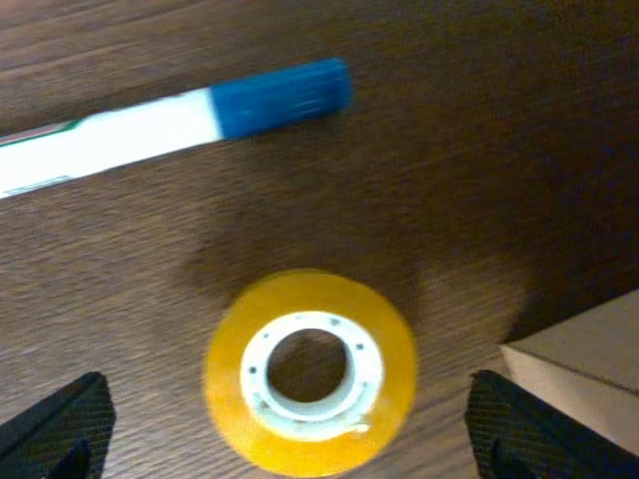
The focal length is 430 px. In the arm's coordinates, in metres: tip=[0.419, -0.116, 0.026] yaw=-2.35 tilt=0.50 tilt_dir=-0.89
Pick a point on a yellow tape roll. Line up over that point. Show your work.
Yellow tape roll: pixel (308, 439)
Spot straight below the gripper: (283, 354)
Error right in the image ≈ 0.006 m
Error up in the image ≈ -0.018 m
Image right, in the arm's axes = (cos(yaw), sin(yaw)) = (cos(-2.35), sin(-2.35)) = (-0.703, -0.711)
Image up, in the arm's axes = (-sin(yaw), cos(yaw)) = (0.711, -0.703)
Move = error right × image right + error up × image up = 0.006 × (-0.703, -0.711) + (-0.018) × (0.711, -0.703) = (-0.017, 0.008) m
Goal = tip + move = (0.419, -0.116) + (-0.017, 0.008) = (0.402, -0.108) m
Length of the move = √((-0.017)² + 0.008²) = 0.019 m
Already lined up (within 0.02 m)? 0.019 < 0.02, so yes
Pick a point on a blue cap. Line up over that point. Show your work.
Blue cap: pixel (262, 101)
Spot straight below the gripper: (283, 354)
Error right in the image ≈ -0.007 m
Error up in the image ≈ 0.074 m
Image right, in the arm's axes = (cos(yaw), sin(yaw)) = (cos(-2.35), sin(-2.35)) = (-0.703, -0.711)
Image up, in the arm's axes = (-sin(yaw), cos(yaw)) = (0.711, -0.703)
Move = error right × image right + error up × image up = -0.007 × (-0.703, -0.711) + 0.074 × (0.711, -0.703) = (0.058, -0.047) m
Goal = tip + move = (0.419, -0.116) + (0.058, -0.047) = (0.477, -0.163) m
Length of the move = √(0.058² + (-0.047)²) = 0.075 m
Already lined up (within 0.02 m)? 0.075 ≥ 0.02, so no
